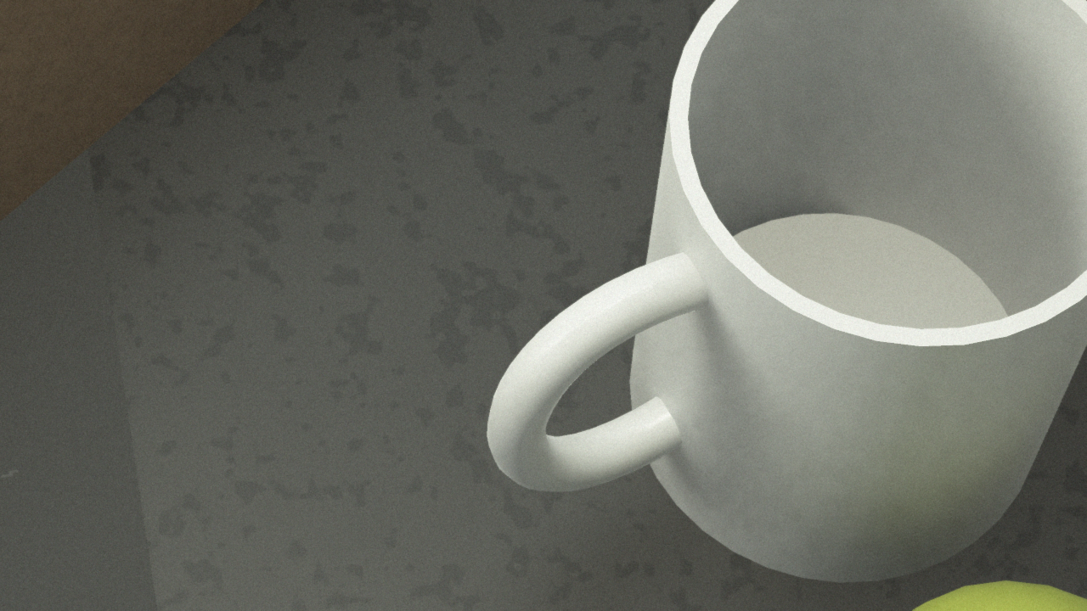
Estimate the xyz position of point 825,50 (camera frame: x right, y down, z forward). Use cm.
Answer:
(5.0, -4.5, 52.2)

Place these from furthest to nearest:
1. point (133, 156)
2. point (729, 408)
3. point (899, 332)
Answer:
point (133, 156) > point (729, 408) > point (899, 332)

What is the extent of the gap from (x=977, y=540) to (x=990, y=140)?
2.98 inches

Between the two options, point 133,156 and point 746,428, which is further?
point 133,156

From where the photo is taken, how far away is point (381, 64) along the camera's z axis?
59.3cm

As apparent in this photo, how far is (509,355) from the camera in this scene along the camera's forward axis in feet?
1.852

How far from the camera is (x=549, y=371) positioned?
0.477 metres

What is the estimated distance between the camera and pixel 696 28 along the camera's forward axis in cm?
48.4

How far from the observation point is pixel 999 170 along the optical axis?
540 mm

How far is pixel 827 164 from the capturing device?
560mm

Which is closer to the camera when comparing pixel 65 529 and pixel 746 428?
pixel 746 428

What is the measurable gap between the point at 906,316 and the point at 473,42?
0.345 ft

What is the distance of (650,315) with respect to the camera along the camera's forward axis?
0.475 metres

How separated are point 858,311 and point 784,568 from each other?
55 millimetres

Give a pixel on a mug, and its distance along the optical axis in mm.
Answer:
(864,220), 577 mm

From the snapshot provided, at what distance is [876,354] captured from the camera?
463 mm

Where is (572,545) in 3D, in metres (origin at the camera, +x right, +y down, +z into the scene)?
(0.005, 0.045, 0.547)

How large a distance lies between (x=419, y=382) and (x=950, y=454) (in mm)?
112
